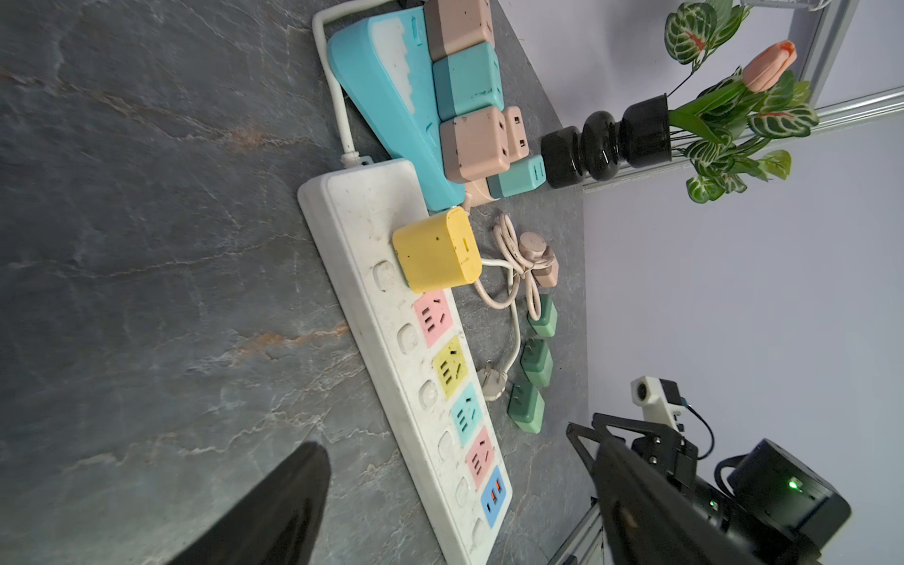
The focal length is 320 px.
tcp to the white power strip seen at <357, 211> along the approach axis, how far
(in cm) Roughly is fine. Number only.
11
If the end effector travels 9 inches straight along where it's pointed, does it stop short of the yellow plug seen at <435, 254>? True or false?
False
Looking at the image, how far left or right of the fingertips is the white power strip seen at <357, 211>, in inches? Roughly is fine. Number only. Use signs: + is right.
-2
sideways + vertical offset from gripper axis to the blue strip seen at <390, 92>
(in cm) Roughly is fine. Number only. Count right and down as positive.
-4, -10
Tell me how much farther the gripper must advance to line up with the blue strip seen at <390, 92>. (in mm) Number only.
157
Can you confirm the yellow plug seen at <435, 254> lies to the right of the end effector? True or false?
False
